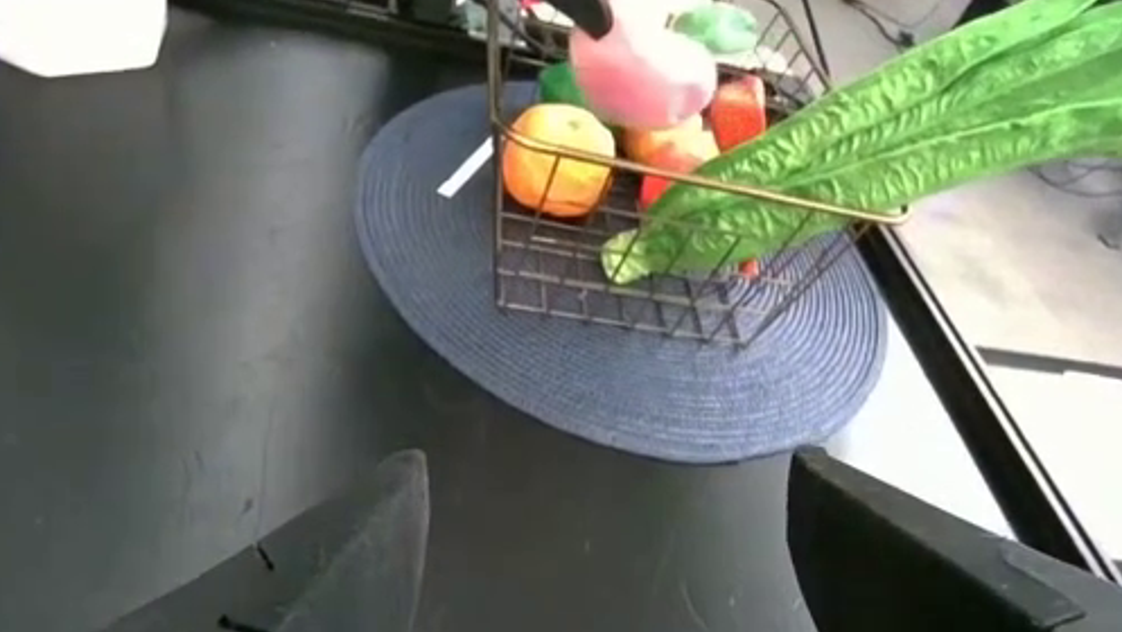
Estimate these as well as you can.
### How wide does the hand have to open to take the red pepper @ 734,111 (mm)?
29mm

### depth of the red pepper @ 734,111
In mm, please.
389mm

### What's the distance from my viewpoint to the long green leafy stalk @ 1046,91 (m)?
0.295m

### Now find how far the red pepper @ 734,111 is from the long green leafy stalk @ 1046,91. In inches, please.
5.6in

